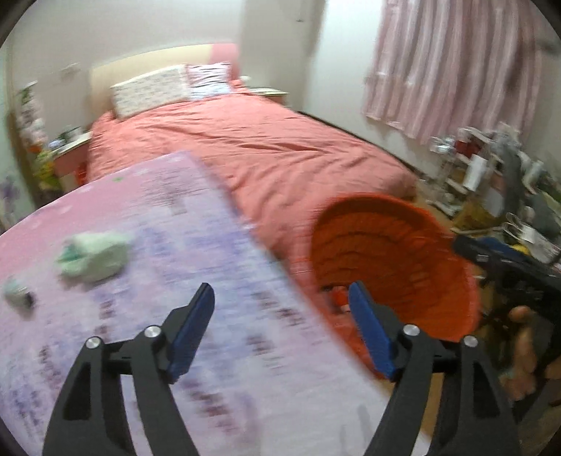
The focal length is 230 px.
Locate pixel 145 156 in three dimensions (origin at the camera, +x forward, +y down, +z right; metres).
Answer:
(0.878, -0.334, -0.629)

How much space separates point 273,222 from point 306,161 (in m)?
0.410

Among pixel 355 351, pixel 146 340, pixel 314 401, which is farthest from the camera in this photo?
pixel 355 351

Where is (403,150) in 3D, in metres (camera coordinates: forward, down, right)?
(2.028, -0.825, 1.301)

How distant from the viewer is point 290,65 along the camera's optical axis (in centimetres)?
226.4

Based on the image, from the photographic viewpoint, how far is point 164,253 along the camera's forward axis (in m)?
0.208

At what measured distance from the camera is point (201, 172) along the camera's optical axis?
12.72 inches

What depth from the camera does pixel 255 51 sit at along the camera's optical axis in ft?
6.229

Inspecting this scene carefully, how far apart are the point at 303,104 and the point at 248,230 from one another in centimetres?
308.6

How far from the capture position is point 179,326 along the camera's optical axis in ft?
0.243

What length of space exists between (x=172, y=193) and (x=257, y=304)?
19.5 cm

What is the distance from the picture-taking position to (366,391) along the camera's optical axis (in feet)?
0.428

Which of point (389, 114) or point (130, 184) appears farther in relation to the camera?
point (389, 114)

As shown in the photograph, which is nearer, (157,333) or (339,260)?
(157,333)

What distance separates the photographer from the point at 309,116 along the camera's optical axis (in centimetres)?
281.8

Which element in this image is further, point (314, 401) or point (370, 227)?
point (370, 227)

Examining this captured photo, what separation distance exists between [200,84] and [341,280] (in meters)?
2.013

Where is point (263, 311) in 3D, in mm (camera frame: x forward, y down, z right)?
(178, 69, -14)

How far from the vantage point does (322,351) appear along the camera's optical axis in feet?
0.512

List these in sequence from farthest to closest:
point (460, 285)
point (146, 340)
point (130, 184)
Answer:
1. point (130, 184)
2. point (460, 285)
3. point (146, 340)

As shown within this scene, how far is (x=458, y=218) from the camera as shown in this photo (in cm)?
134.8

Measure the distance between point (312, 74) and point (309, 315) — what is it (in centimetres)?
309.1

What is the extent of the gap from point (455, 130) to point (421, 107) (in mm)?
391
